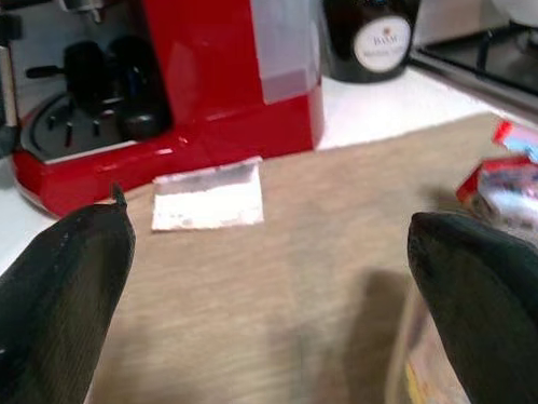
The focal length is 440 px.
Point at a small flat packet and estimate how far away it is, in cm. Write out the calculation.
Location: (208, 197)
Opposite edges: (154, 203), (261, 190)
Size in pixels = sqrt((261 - 154)^2 + (203 - 190)^2) = 108 px
Physical size ≈ 7.4 cm
Depth = focal length * physical size / size in pixels = 440 * 7.4 / 108 = 30.1 cm
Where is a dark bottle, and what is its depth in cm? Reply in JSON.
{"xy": [384, 1], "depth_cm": 41.3}
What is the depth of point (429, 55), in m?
0.475
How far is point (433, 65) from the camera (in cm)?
45.4
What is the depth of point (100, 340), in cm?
8.4
